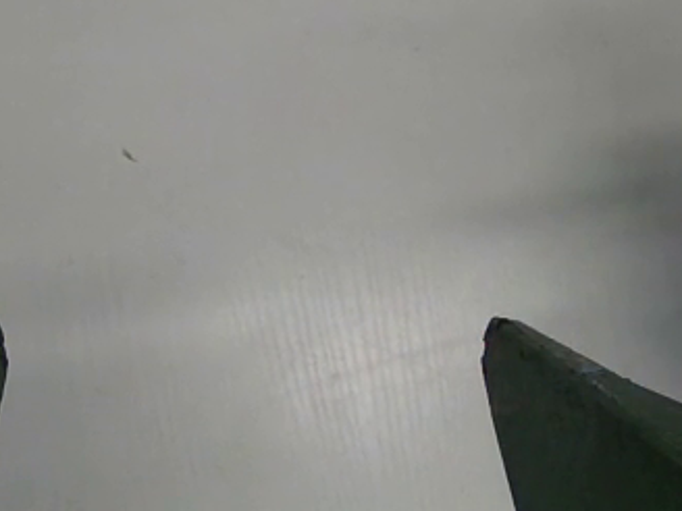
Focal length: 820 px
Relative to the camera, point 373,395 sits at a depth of 13.5 inches.
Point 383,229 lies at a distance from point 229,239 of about 2.6 inches.
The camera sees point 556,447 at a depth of 4.6 inches.
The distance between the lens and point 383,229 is 13.9 inches.
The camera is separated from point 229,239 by 13.4 inches.
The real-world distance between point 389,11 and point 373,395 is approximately 6.7 inches.
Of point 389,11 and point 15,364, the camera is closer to point 15,364.
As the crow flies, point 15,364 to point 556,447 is 10.1 inches.
